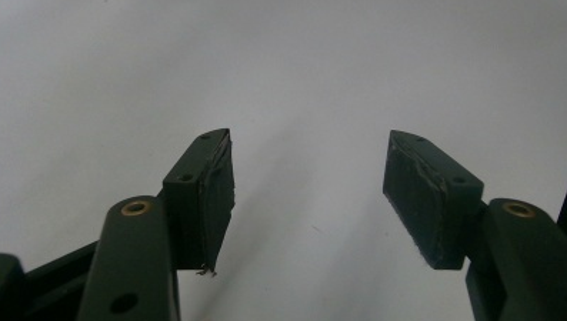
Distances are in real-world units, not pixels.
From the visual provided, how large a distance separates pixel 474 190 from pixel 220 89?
0.132m

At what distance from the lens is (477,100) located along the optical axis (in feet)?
0.619

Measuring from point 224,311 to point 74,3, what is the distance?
7.14 inches

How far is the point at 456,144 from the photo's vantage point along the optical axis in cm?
17.6

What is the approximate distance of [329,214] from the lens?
153 mm

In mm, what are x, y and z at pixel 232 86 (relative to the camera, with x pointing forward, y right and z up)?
(169, -28, 40)

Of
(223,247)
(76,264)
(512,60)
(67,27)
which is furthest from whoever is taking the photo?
(512,60)

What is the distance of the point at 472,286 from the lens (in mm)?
71

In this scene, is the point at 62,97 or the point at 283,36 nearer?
the point at 62,97

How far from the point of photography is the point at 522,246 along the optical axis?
0.060 m

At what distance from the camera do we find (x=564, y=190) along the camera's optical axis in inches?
6.94

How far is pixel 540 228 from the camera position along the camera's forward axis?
0.211ft

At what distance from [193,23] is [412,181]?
15.2 cm

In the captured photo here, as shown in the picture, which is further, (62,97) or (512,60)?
(512,60)

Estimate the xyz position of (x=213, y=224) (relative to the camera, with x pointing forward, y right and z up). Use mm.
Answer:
(86, -19, -18)

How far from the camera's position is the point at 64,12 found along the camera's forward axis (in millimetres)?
170

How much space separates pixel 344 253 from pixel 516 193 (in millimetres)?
108
